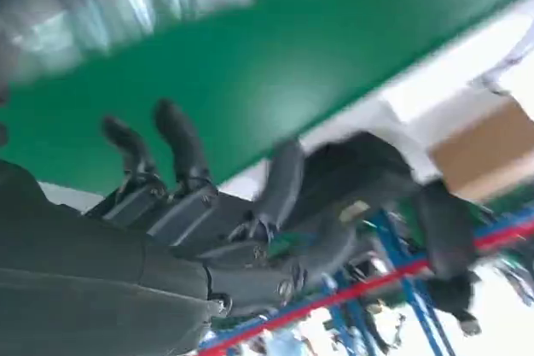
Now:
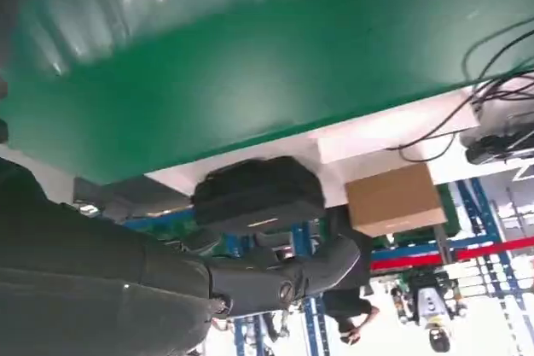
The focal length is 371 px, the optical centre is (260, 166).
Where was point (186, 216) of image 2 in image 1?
hidden
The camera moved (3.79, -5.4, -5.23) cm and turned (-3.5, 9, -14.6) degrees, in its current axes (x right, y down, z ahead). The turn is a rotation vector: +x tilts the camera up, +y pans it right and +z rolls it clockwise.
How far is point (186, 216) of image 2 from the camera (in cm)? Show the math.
Same point in image 1: hidden, so can't triangulate
Depth ≈ 284.9 cm
